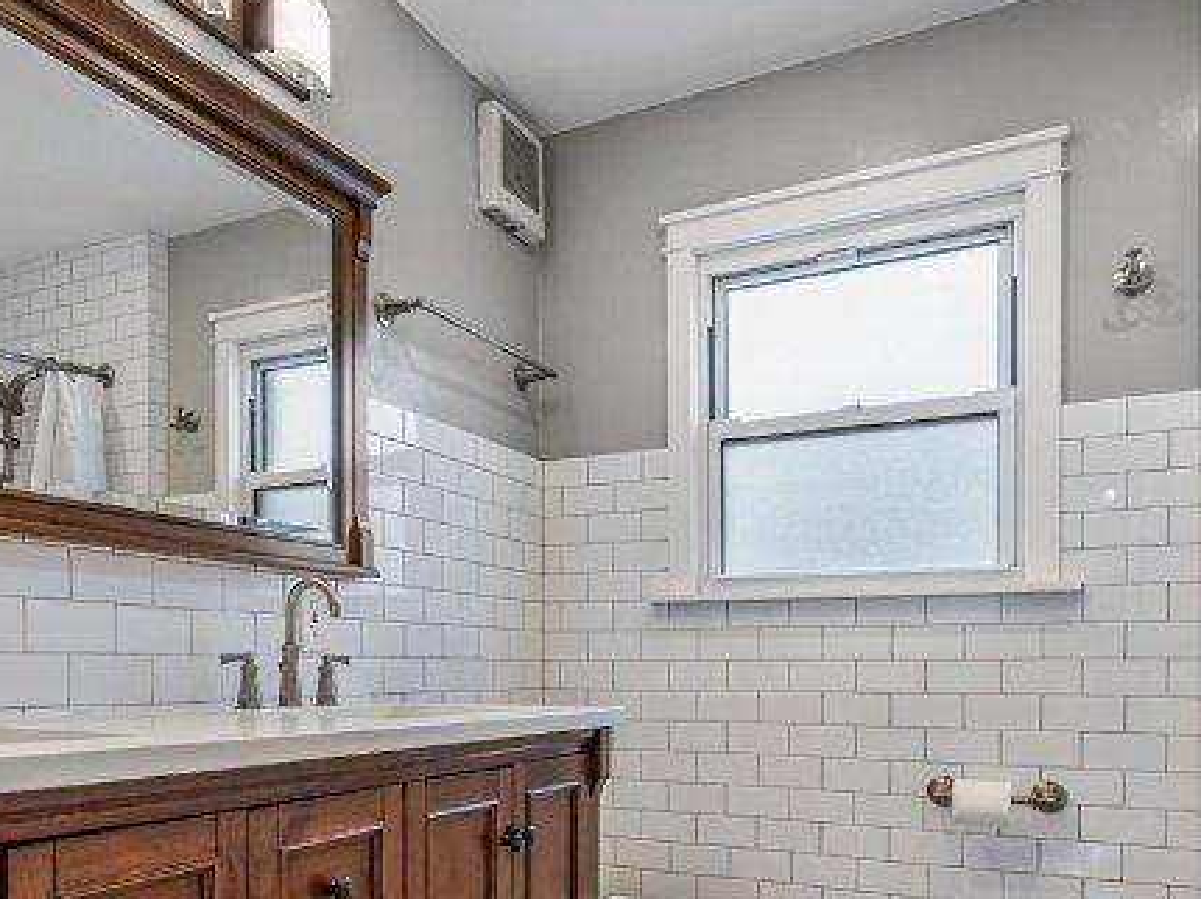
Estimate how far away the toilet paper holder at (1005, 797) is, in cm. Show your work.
Endpoints: (924, 795), (1068, 799)
Actual span ≈ 32.1 cm
Span in the image = √((1068 − 924)² + (799 − 795)²) = 144 px
Focal length ≈ 1080 px
Distance = focal length × actual span / span in the image = 1080 × 32.1 / 144 = 240.8 cm
